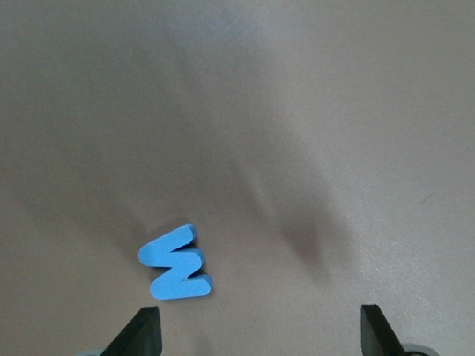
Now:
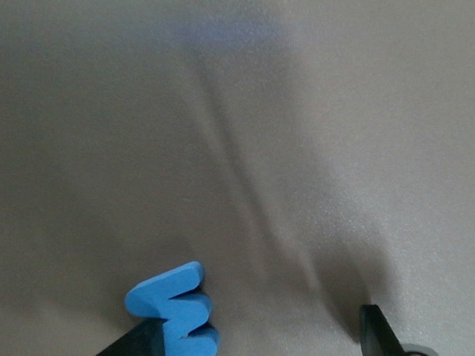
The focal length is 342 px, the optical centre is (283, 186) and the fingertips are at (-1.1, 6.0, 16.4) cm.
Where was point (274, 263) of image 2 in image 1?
[252, 219]
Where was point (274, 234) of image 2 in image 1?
[251, 197]
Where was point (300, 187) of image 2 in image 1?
[270, 155]
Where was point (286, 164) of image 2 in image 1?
[257, 137]
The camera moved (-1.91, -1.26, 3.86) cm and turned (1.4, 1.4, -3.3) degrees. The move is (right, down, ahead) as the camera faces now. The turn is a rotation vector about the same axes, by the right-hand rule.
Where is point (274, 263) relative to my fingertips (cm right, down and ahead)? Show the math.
In image 1: (252, 219)
Lens distortion: small
Without the rotation = (252, 219) rotated by (-1.4, -1.4, 3.3) degrees = (241, 225)
Disparity in y = 225 - 263 = -38 px
Pixels from centre = 225 - 186 = 39 px
Depth = (focal length × move down - pixels from centre × move ahead) / disparity = (342 × (-1.26) - 39 × 3.86) / (-38) = (-430.92 - 150.54) / (-38) = -581.46 / (-38) = 15.3 cm
Right of the camera = (x - centre x) × depth / focal length = (274 - 283) × 15.3 / 342 = -0.4 cm
Down from the camera = (y - centre y) × depth / focal length = (263 - 186) × 15.3 / 342 = 3.4 cm
Offset = (right, down, depth) - fingertips = (-0.4, 3.4, 15.3) - (-1.1, 6.0, 16.4) = (0.7, -2.6, -1.1) cm
Between the fingers? no
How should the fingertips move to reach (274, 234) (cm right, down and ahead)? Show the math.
In image 1: (251, 197)
Lens distortion: small
Without the rotation = (251, 197) rotated by (-1.4, -1.4, 3.3) degrees = (242, 203)
Disparity in x = 242 - 274 = -32 px
Pixels from centre = 242 - 283 = -41 px
Depth = (focal length × move right - pixels from centre × move ahead) / disparity = (342 × (-1.91) - (-41) × 3.86) / (-32) = (-653.22 - (-158.26)) / (-32) = -494.96 / (-32) = 15.5 cm
Right of the camera = (x - centre x) × depth / focal length = (274 - 283) × 15.5 / 342 = -0.4 cm
Down from the camera = (y - centre y) × depth / focal length = (234 - 186) × 15.5 / 342 = 2.2 cm
Offset = (right, down, depth) - fingertips = (-0.4, 2.2, 15.5) - (-1.1, 6.0, 16.4) = (0.7, -3.8, -0.9) cm
Between the fingers? no
